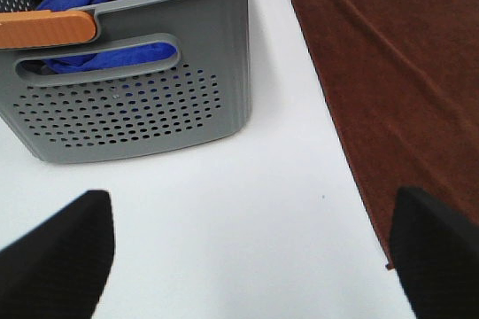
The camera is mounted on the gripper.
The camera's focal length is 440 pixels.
How far are the tips of the gripper jaws from the grey basket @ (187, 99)? 0.273 m
